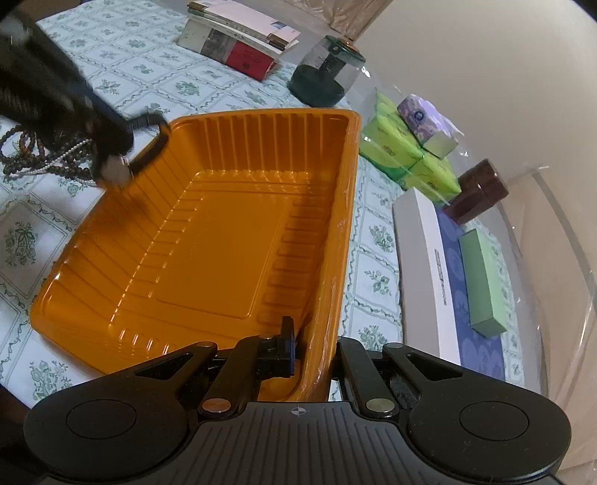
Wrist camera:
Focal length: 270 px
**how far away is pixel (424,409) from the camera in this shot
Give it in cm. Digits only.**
5.2

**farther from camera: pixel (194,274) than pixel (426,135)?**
No.

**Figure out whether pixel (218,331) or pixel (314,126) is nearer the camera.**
pixel (218,331)

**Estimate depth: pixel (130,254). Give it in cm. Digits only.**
19.5

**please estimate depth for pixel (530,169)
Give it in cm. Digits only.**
116.4

